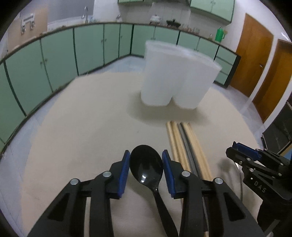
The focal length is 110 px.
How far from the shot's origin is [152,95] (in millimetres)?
211

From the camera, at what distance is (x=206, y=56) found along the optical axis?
1.473 m

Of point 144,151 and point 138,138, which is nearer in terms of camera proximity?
point 144,151

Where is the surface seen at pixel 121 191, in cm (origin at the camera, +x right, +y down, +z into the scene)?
(-1.7, 4.8, 6.9)

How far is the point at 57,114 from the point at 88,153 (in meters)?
0.125

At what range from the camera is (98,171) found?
0.428 ft

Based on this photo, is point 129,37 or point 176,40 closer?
point 176,40

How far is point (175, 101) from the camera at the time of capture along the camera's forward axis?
24.3cm

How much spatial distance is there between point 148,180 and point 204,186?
0.060 meters

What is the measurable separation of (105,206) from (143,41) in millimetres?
2400

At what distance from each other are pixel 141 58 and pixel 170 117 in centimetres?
222.2

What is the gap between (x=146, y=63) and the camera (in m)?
0.168

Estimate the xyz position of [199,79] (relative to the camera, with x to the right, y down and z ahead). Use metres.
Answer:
(0.101, -0.084, 0.181)

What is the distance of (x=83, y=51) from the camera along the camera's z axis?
40.84 inches

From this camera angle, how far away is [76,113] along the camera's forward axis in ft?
0.627

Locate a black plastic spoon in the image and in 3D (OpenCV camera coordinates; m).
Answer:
(146, 169), at (0.000, 0.048, 0.111)

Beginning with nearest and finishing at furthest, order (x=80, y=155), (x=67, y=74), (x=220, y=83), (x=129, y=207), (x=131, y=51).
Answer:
(x=129, y=207), (x=80, y=155), (x=67, y=74), (x=220, y=83), (x=131, y=51)

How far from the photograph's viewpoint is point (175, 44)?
158.9 cm
